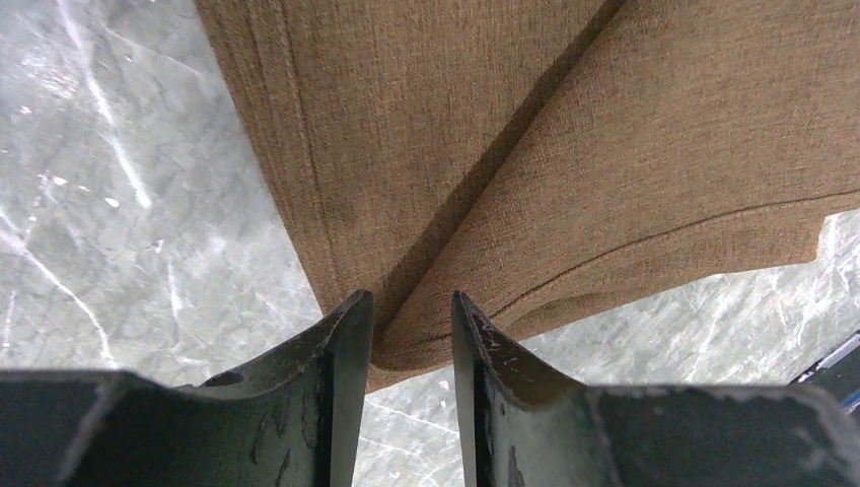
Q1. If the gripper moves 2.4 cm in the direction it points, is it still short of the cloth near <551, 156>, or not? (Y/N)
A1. Y

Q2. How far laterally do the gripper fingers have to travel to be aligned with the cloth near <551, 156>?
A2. right by 5.0 cm

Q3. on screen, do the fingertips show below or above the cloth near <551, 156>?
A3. below

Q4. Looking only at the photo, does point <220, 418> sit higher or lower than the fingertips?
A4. lower

